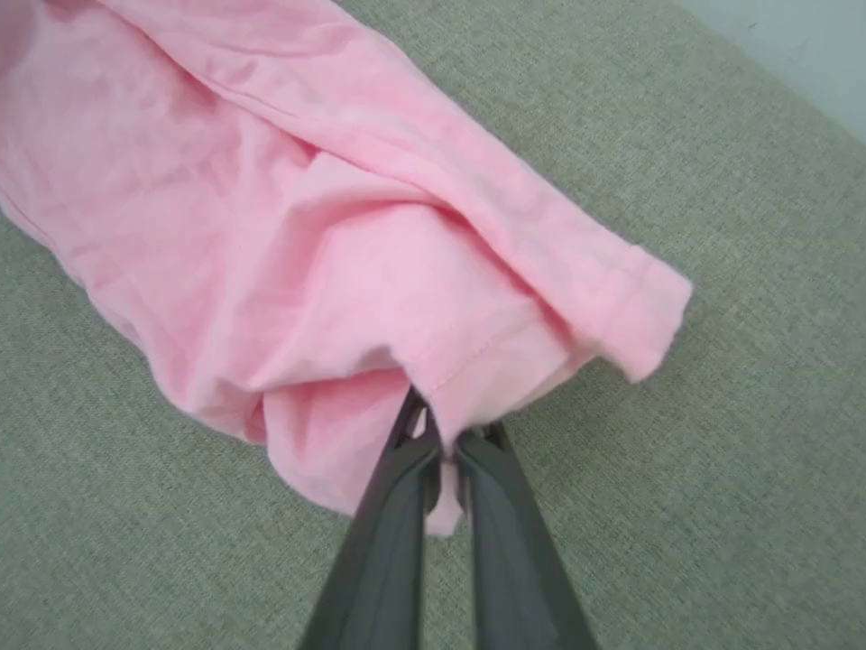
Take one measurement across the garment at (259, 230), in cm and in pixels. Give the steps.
Physical span ≈ 13.3 cm
Opposite edges: (150, 368), (402, 53)
Apparent span = √((402 - 150)² + (368 - 53)²) = 403 px
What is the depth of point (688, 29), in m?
0.21
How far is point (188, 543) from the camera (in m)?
0.15
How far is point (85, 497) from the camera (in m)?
0.15
